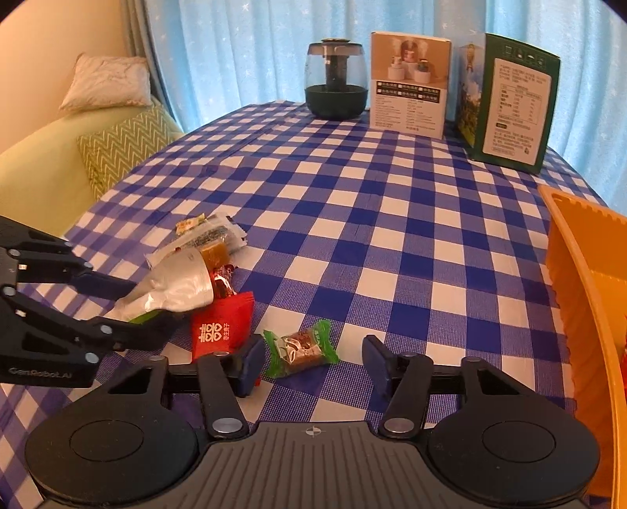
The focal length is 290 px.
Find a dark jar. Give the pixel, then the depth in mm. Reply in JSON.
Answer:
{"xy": [336, 86], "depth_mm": 493}

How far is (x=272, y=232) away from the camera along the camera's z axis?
0.27 m

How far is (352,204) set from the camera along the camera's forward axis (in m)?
0.29

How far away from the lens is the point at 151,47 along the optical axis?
937 millimetres

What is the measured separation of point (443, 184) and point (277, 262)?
22.5 centimetres

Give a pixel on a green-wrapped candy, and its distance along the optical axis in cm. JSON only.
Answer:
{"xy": [301, 346], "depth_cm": 16.8}

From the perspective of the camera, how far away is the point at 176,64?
3.249 feet

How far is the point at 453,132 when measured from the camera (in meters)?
0.47

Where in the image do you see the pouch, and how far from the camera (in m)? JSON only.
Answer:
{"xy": [176, 282], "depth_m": 0.189}

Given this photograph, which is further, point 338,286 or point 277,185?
point 277,185

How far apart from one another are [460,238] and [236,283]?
20.5cm

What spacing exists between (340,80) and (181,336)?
534 mm

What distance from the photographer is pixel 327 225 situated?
0.27m

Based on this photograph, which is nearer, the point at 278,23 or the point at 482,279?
the point at 482,279

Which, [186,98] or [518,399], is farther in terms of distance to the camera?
[186,98]

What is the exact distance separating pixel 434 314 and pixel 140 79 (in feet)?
4.81

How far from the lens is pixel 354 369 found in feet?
0.56

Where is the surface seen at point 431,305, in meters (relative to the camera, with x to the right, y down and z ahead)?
(0.086, 0.025, 0.199)

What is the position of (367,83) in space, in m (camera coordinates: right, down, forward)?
(0.109, -0.370, 0.489)

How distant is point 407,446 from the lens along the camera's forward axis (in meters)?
0.05
